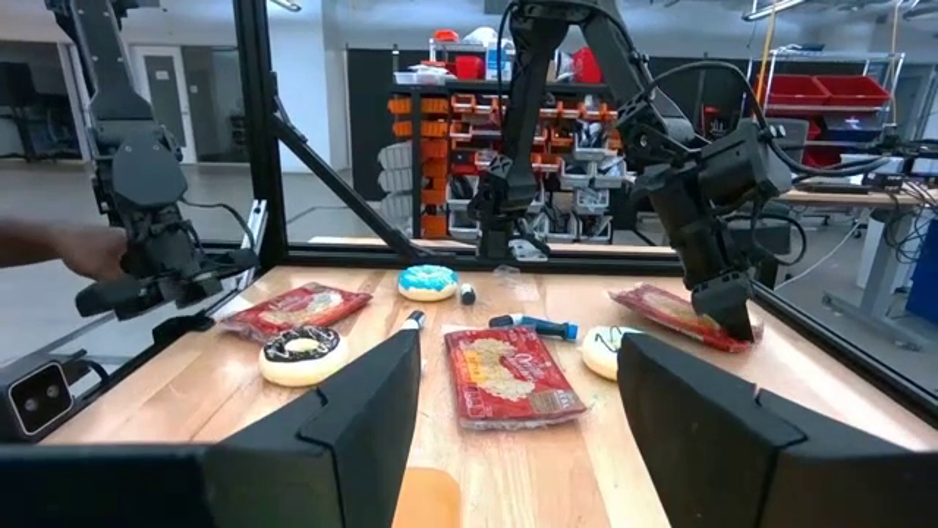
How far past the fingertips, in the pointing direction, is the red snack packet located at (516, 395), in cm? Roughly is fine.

24 cm

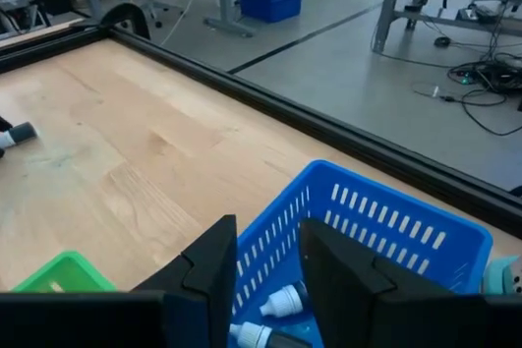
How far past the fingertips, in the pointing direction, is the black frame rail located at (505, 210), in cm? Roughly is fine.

12 cm

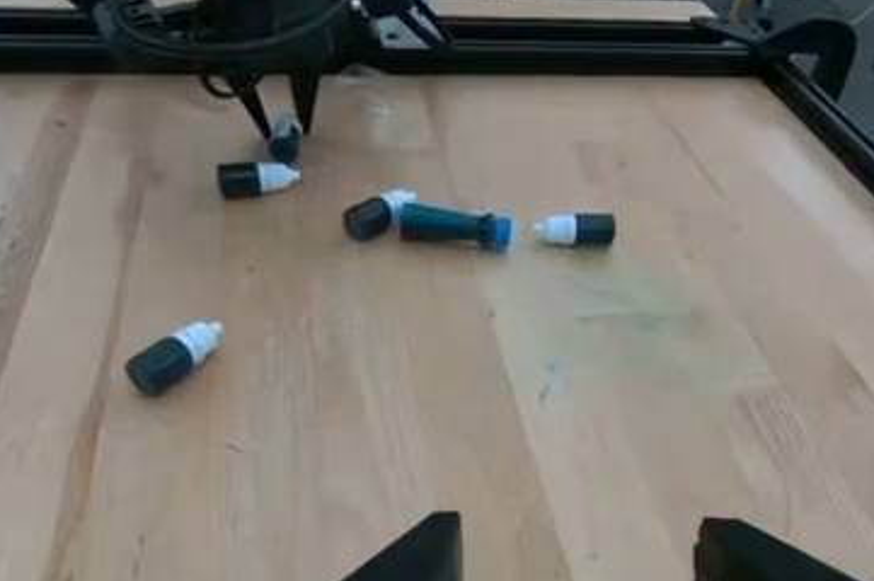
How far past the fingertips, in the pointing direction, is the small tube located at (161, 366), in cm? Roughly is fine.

24 cm

